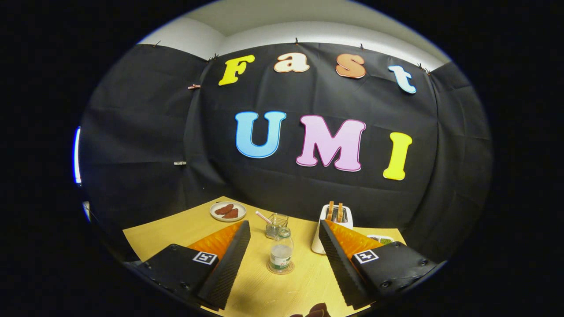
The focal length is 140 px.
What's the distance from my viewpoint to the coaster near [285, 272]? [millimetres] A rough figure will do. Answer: 322 mm
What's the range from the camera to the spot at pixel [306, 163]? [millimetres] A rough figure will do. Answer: 742 mm
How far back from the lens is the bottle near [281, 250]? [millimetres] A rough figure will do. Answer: 293 mm
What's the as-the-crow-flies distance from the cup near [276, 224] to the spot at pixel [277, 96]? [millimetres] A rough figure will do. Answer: 770 mm
